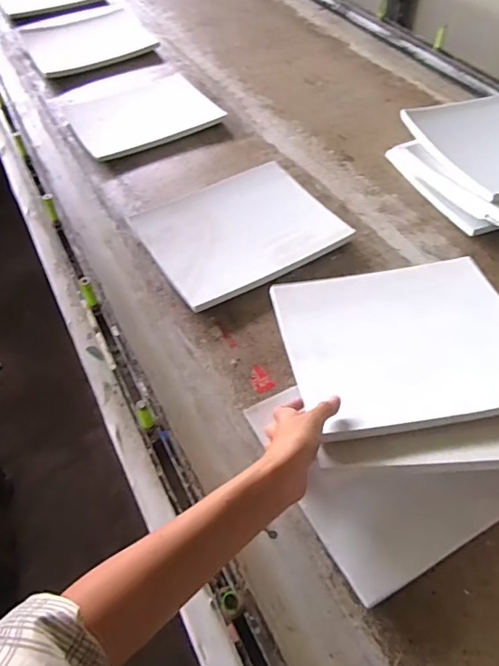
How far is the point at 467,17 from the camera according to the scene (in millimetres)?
1309

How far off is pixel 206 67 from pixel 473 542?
1019 millimetres

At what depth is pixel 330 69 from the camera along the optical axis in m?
1.032

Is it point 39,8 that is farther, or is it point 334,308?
point 39,8

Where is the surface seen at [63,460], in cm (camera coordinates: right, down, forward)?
(-60.6, 41.1, 153.6)

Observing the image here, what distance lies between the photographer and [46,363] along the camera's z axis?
1.597 meters

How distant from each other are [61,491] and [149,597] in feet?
4.314

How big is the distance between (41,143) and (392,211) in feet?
2.194

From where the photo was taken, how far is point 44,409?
155.7 centimetres

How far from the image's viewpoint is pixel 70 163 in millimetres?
845

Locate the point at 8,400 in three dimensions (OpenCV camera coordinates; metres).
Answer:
(-0.796, 0.221, 1.540)

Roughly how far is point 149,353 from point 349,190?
0.429 meters

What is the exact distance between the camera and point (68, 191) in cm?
79.9

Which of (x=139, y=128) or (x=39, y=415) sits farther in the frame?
(x=39, y=415)

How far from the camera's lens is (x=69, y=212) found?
765mm

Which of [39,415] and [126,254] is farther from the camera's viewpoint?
[39,415]

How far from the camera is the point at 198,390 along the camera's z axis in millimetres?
578

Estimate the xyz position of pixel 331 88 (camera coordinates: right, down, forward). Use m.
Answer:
(0.170, -0.508, 0.975)

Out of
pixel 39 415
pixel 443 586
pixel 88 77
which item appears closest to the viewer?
pixel 443 586

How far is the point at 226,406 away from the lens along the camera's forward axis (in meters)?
0.565

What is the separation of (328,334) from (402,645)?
317mm

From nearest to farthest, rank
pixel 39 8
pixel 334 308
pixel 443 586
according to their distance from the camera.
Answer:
pixel 443 586 → pixel 334 308 → pixel 39 8

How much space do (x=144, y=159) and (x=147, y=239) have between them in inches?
9.27
